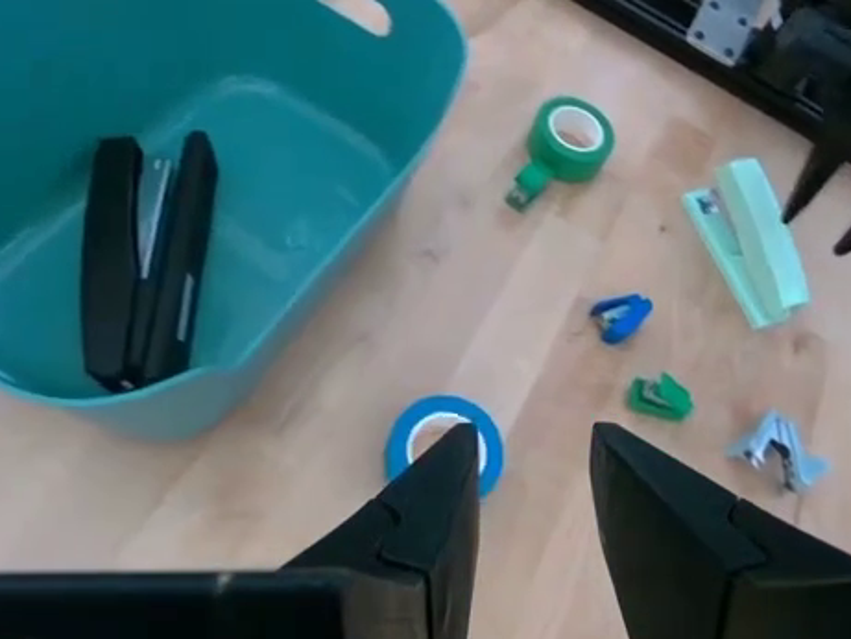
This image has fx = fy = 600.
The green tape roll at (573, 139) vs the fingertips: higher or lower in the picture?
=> In the picture, the green tape roll at (573, 139) appears higher than the fingertips.
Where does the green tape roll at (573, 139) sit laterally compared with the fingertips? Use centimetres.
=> Centering the tool tip on the green tape roll at (573, 139) calls for a sideways translation of 6.0 cm right.
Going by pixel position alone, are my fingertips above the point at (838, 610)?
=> Yes.
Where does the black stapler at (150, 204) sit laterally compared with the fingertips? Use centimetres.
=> Centering the tool tip on the black stapler calls for a sideways translation of 19.4 cm left.
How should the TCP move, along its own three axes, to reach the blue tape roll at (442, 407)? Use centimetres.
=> The TCP reaches the blue tape roll at (442, 407) after a tool-frame translation of 3.0 cm left, 9.1 cm down and 19.7 cm forward.
